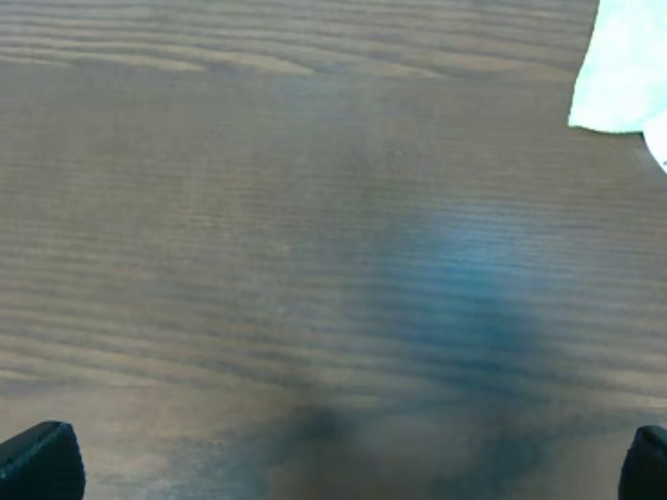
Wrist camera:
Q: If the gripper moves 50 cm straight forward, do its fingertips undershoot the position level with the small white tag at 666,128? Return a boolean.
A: False
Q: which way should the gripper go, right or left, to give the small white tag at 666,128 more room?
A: Left.
